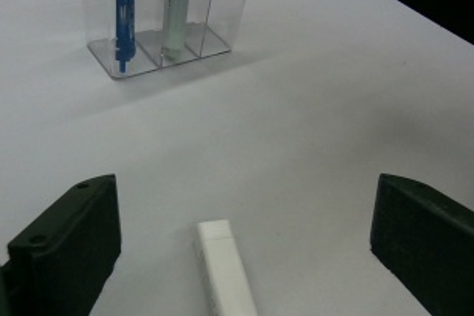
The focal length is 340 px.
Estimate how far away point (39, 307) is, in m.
0.064
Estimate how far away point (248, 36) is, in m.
0.362
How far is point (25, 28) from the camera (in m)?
0.295
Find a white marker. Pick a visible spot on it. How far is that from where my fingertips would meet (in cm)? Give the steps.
Where the fingertips would meet: at (248, 191), depth ~ 11.4 cm
White marker: at (230, 291), depth ~ 16.5 cm
Forward = object depth - fingertip depth = 16.5 - 11.4 = 5.1 cm
Right of the fingertips ~ -0.5 cm
Down from the fingertips ~ 5.3 cm
Straight-line distance = sqrt(forward**2 + right**2 + down**2) = sqrt(5.1**2 + (-0.5)**2 + 5.3**2) = 7.4 cm
